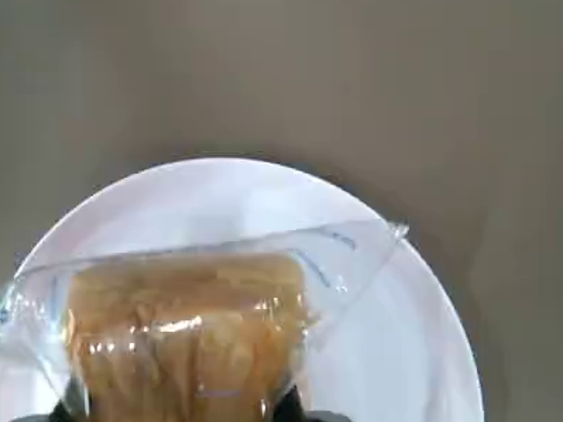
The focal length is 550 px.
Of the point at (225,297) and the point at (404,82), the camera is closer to the point at (225,297).
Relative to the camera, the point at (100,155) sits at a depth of 23.2 centimetres.
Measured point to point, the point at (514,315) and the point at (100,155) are 17.9 centimetres apart.
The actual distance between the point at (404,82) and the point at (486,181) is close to 5.2 centimetres.
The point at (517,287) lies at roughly 22.3 centimetres from the camera.
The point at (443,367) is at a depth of 20.5 centimetres.
